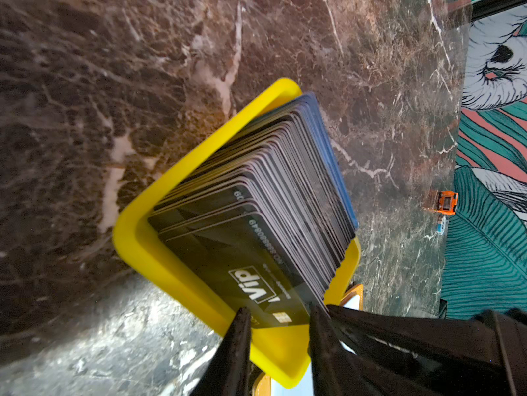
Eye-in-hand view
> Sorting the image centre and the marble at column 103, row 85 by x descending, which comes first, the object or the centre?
The centre.
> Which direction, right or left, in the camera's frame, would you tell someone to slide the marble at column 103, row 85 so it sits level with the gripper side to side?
Right.
